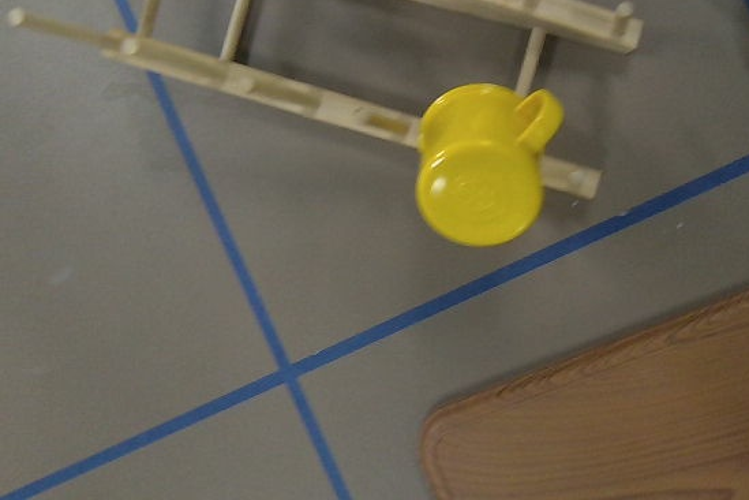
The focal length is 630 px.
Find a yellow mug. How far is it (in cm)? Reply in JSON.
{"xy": [479, 174], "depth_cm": 32.4}
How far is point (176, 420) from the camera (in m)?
0.473
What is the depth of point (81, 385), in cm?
49.0
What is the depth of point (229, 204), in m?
0.469
